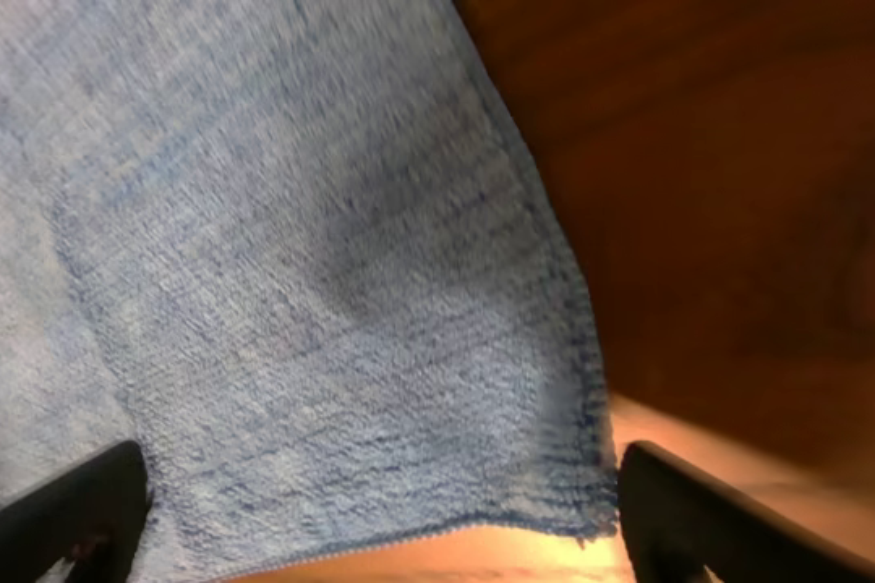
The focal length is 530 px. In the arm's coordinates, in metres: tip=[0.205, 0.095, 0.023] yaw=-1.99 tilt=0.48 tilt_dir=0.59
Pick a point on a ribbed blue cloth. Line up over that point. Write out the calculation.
Ribbed blue cloth: pixel (216, 253)
Where the gripper would land: (439, 406)
Gap right in the image ≈ -0.066 m
Gap up in the image ≈ 0.034 m
Image right, in the arm's axes = (cos(yaw), sin(yaw)) = (cos(-1.99), sin(-1.99)) = (-0.407, -0.913)
Image up, in the arm's axes = (-sin(yaw), cos(yaw)) = (0.913, -0.407)
Move = gap right × image right + gap up × image up = -0.066 × (-0.407, -0.913) + 0.034 × (0.913, -0.407) = (0.058, 0.046) m
Goal = tip + move = (0.205, 0.095) + (0.058, 0.046) = (0.263, 0.141) m
Distance to move = √(0.058² + 0.046²) = 0.074 m
Lined up to begin with (within 0.02 m)? 0.074 ≥ 0.02, so no
